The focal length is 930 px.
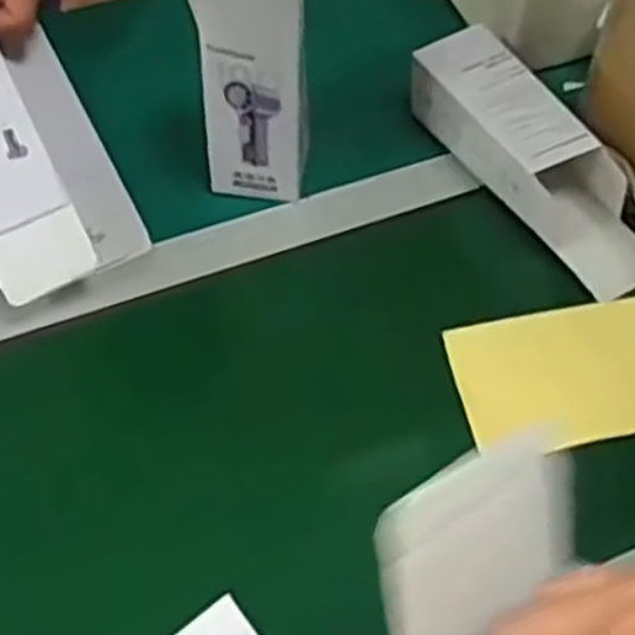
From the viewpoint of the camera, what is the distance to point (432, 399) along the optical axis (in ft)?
2.67

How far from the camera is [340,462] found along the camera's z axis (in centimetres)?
82.9

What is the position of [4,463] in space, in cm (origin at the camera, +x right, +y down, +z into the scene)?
(-24.2, 11.2, 75.9)

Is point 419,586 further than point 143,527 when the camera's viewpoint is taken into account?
No

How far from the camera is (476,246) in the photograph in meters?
0.78

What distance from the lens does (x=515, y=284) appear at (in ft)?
2.54

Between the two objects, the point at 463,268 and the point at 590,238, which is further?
the point at 463,268

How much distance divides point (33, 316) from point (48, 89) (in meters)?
0.22

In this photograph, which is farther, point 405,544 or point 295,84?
point 295,84

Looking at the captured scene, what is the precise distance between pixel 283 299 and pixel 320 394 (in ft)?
0.29

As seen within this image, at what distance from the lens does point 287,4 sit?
1.964ft

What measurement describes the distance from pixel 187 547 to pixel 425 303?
0.927 feet

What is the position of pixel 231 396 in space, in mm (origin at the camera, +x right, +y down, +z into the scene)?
(-73, 67, 823)

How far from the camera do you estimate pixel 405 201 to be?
0.77 metres

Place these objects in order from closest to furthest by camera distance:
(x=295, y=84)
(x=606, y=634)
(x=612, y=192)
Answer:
(x=606, y=634) → (x=295, y=84) → (x=612, y=192)

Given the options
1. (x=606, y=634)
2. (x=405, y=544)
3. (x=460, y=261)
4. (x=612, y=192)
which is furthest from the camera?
(x=460, y=261)

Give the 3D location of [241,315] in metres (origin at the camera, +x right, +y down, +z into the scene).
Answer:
(-0.065, -0.002, 0.821)

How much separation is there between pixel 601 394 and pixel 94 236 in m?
0.40

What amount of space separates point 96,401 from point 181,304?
0.343 feet

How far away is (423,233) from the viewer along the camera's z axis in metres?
0.80

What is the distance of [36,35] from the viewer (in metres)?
0.85

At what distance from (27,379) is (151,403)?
10.1 centimetres

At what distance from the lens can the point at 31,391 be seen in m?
0.77
